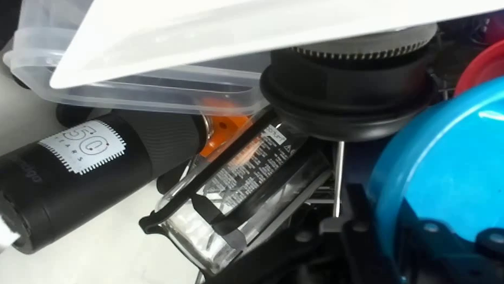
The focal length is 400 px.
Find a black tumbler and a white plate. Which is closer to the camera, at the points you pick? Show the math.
Black tumbler: at (48, 185), depth ≈ 29.2 cm
White plate: at (179, 13), depth ≈ 18.3 cm
Compare the depths: 18.3 < 29.2
Answer: white plate
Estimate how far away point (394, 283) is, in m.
0.09
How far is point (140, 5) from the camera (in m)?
0.19
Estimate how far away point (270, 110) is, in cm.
35.7
